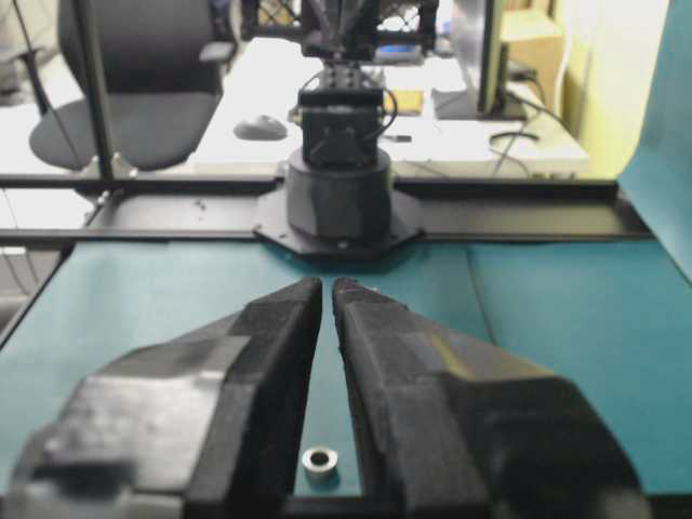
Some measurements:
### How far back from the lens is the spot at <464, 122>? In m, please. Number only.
1.209

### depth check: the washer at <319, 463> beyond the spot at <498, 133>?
no

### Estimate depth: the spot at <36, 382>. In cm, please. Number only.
57.6

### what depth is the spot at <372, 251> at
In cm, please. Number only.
74.0

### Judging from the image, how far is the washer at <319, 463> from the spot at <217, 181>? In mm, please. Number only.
501

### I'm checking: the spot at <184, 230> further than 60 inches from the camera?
no

